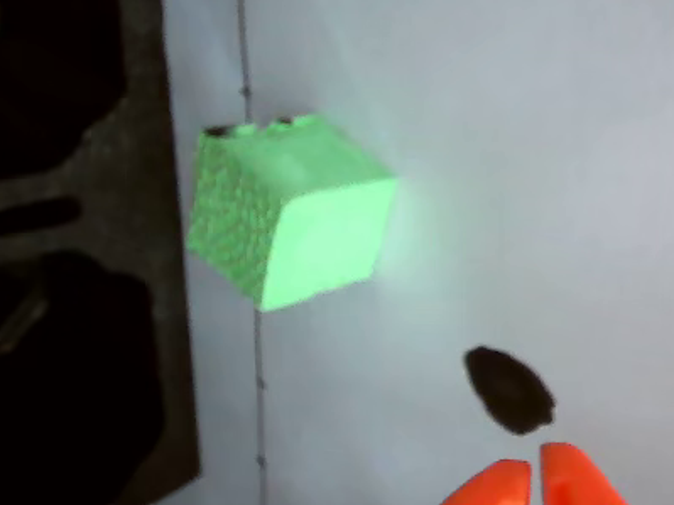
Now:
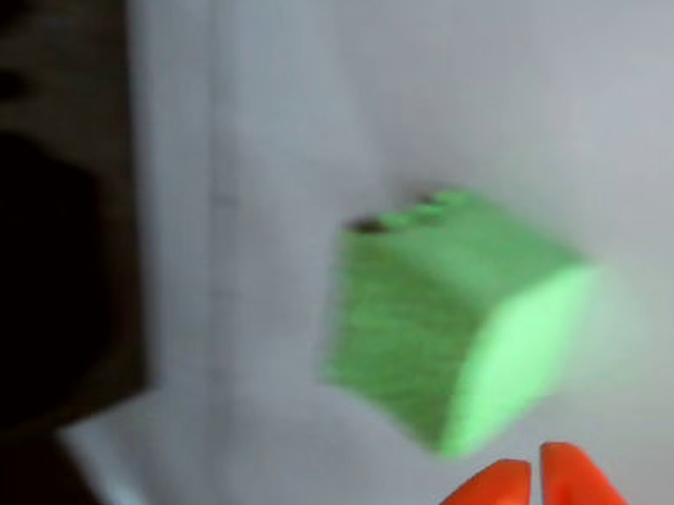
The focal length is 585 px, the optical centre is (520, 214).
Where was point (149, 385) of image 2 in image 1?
[198, 474]
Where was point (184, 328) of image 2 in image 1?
[229, 418]
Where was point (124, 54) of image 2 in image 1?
[166, 172]
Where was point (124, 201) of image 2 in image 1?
[170, 303]
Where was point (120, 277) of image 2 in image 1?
[169, 374]
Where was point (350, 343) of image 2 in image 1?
moved
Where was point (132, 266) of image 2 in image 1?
[179, 362]
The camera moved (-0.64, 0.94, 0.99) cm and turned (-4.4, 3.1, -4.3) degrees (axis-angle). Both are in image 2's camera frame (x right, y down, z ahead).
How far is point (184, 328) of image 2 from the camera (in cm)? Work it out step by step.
Match in image 1: (229, 418)
Lens distortion: small
Without the rotation = (229, 418) rotated by (4.4, -3.1, 4.3) degrees = (182, 351)
Disparity in y = 351 - 328 = 23 px
Pixels from centre = 351 - 214 = 137 px
Depth = (focal length * move down - pixels from centre * move ahead) / disparity = (585 * 0.94 - 137 * 0.99) / 23 = (549.9 - 135.63) / 23 = 414.27 / 23 = 18.0 cm
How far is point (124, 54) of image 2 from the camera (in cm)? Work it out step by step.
Match in image 1: (166, 172)
Lens distortion: small
Without the rotation = (166, 172) rotated by (4.4, -3.1, 4.3) degrees = (123, 95)
Disparity in y = 95 - 54 = 41 px
Pixels from centre = 95 - 214 = -119 px
Depth = (focal length * move down - pixels from centre * move ahead) / disparity = (585 * 0.94 - (-119) * 0.99) / 41 = (549.9 - (-117.81)) / 41 = 667.71 / 41 = 16.3 cm
